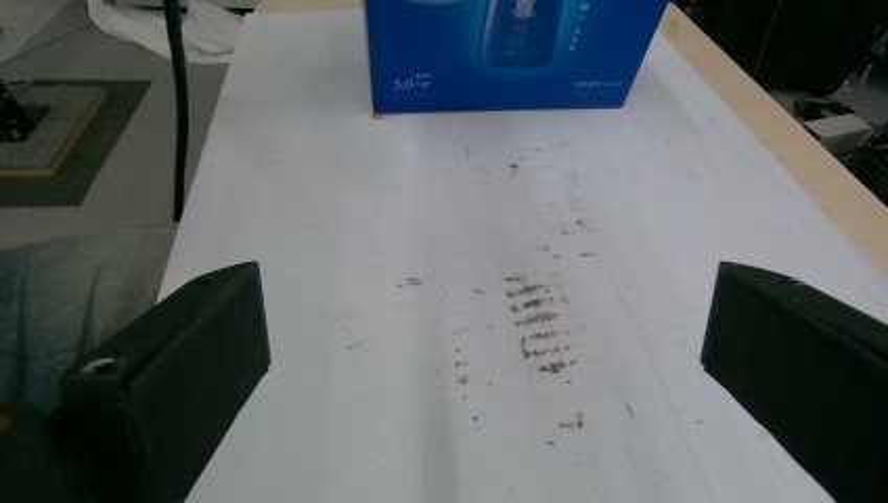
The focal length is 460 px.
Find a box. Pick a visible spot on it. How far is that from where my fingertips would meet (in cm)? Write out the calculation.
Where the fingertips would meet: pixel (479, 277), depth ≈ 11.2 cm
Box: pixel (468, 55), depth ≈ 38.5 cm
Ahead = object depth - fingertip depth = 38.5 - 11.2 = 27.3 cm
Right of the fingertips ≈ 1.2 cm
Down from the fingertips ≈ -17.2 cm
Total distance = √(ahead² + right² + down²) = √(27.3² + 1.2² + (-17.2)²) = 32.3 cm
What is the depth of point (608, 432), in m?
0.247
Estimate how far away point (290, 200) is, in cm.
34.4
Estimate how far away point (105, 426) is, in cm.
5.4
